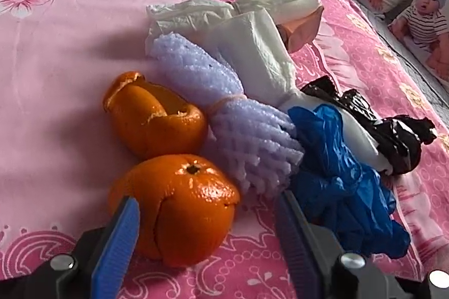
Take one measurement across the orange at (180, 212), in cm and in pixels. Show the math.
Actual span: about 5.3 cm
Opposite edges: (139, 163), (213, 251)
Span in the image = sqrt((213 - 139)^2 + (251 - 163)^2) = 115 px
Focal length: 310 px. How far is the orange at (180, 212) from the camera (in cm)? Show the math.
Depth = focal length * actual span / span in the image = 310 * 5.3 / 115 = 14.3 cm
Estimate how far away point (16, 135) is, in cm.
16.2
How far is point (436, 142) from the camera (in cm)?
28.0
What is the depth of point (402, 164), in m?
0.200
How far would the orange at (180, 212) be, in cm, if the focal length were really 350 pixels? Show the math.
Depth = focal length * actual span / span in the image = 350 * 5.3 / 115 = 16.1 cm
